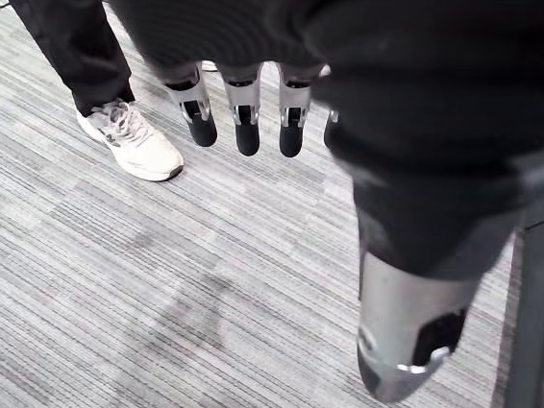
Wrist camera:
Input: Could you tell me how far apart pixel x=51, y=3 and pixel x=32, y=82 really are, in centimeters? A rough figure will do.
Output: Just about 39 cm.
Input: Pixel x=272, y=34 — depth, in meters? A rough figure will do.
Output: 0.07 m, roughly.
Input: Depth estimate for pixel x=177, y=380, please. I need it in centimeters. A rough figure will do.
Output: I'd estimate 48 cm.
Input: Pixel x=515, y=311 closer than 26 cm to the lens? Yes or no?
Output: No
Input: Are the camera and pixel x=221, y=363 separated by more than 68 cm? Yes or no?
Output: No
